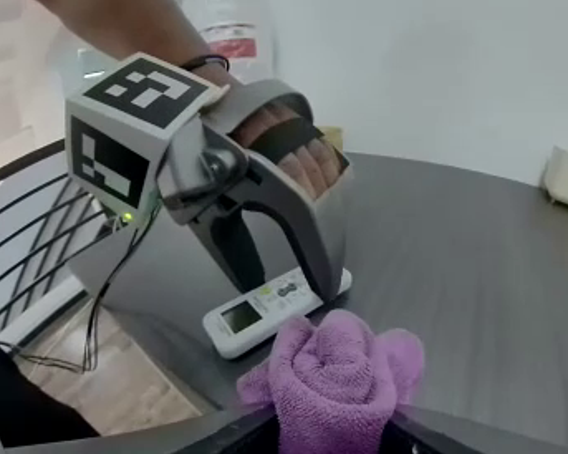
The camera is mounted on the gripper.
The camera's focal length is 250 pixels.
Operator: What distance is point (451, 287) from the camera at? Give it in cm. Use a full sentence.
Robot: In this image, the depth of point (451, 287) is roughly 20.9 centimeters.
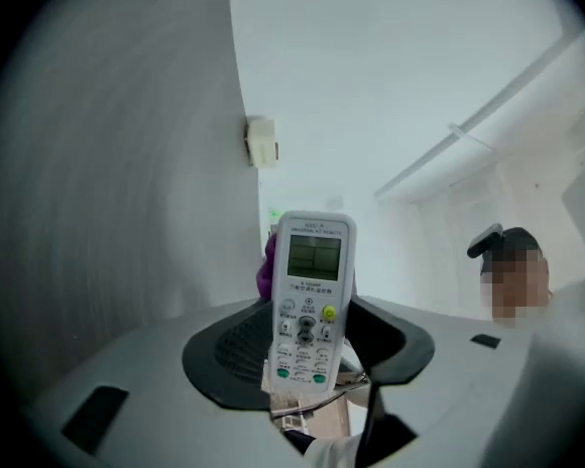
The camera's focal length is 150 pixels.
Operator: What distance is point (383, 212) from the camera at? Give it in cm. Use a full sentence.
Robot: In this image, the depth of point (383, 212) is roughly 196.1 centimeters.
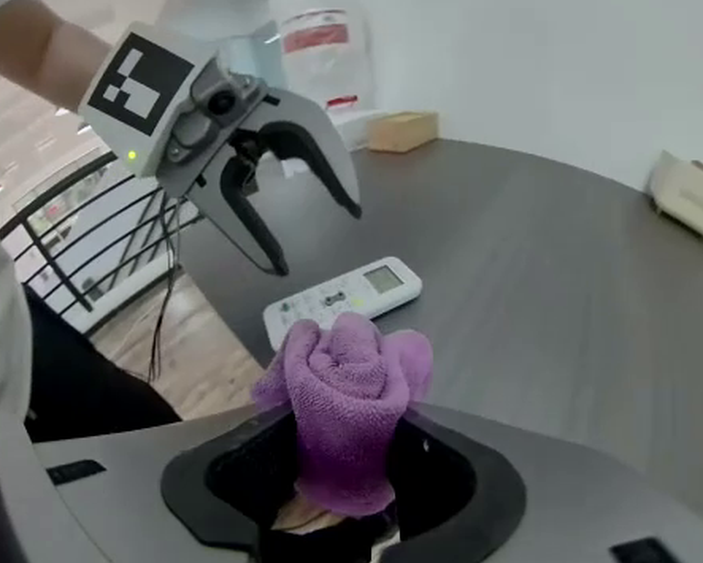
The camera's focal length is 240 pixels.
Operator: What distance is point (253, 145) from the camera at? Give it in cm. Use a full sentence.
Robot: In this image, the depth of point (253, 145) is roughly 15.1 centimeters.
